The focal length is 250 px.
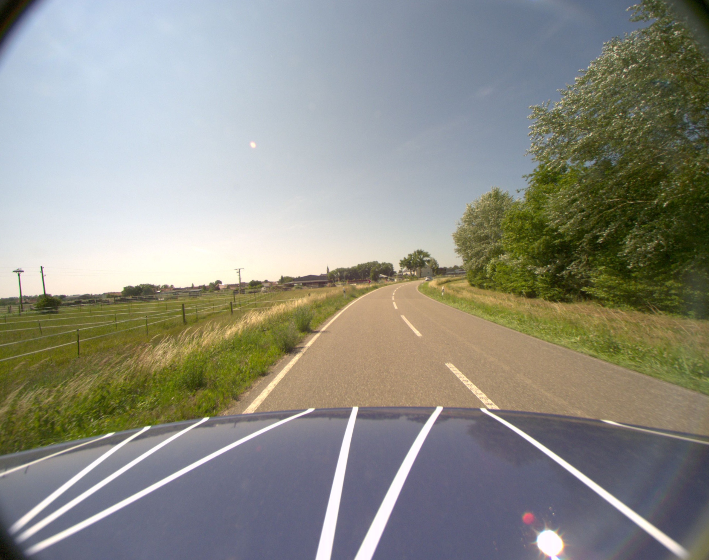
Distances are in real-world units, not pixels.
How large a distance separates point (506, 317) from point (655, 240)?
712cm

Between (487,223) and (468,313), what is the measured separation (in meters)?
24.1

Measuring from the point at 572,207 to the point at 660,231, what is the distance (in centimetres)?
364

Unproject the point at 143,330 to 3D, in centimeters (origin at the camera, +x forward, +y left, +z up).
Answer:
(1956, 1670, -378)

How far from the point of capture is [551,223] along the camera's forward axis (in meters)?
17.6

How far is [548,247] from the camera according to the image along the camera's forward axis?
1761 cm

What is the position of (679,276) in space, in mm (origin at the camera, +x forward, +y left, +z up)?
(11329, -14736, 284)

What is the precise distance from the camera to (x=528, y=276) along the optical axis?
19.9 meters

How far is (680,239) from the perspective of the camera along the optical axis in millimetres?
11148

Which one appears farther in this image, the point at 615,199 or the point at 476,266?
the point at 476,266

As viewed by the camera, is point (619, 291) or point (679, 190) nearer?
point (679, 190)

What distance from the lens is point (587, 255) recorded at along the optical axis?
15.8m

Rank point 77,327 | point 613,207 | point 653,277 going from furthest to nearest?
point 77,327
point 613,207
point 653,277

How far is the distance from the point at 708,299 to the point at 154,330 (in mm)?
30105

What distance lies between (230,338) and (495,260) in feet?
97.1

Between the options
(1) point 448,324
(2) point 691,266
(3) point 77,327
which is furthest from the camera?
(3) point 77,327

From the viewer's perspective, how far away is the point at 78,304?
232 feet

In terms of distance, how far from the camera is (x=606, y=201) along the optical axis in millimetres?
12200

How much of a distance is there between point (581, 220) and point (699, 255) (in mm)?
4169

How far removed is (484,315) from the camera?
33.6ft

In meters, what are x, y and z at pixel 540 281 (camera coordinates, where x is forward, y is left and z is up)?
(19.17, -14.17, 0.09)

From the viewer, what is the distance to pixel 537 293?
2023 cm

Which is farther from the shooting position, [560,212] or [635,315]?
[560,212]
